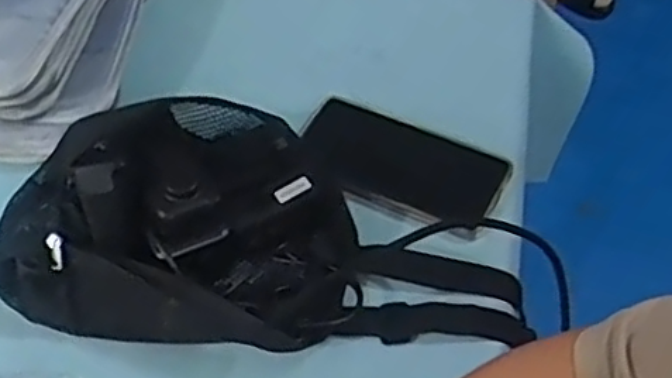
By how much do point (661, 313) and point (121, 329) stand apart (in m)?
0.339

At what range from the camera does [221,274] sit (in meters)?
0.587

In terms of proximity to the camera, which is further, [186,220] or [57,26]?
[57,26]

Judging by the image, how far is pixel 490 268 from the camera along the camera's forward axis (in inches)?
23.11

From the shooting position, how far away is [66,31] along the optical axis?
0.633 metres

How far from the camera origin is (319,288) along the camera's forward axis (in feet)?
1.863

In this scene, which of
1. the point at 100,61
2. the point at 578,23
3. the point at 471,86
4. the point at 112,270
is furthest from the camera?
the point at 578,23

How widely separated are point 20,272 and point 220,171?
148mm

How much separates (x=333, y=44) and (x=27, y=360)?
39.1 centimetres

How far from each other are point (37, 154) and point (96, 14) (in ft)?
0.456

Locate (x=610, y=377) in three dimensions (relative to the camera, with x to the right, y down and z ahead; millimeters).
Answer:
(155, 107, 466)

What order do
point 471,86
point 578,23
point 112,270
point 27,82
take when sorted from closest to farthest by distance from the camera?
point 112,270, point 27,82, point 471,86, point 578,23

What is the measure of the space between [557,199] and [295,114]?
3.547 ft

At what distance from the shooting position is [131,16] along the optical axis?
28.47 inches

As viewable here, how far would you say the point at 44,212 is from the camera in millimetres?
536

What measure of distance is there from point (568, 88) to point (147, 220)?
582 millimetres

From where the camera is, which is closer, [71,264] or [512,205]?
[71,264]

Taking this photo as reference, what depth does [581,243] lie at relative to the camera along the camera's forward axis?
5.944 feet

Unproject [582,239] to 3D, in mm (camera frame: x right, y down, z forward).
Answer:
(540, 110, 1812)

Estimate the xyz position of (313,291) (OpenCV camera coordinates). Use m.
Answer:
(-0.016, 0.071, 0.565)

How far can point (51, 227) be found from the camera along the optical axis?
538 mm

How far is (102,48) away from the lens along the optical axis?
694 mm

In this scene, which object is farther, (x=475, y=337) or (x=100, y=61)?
(x=100, y=61)
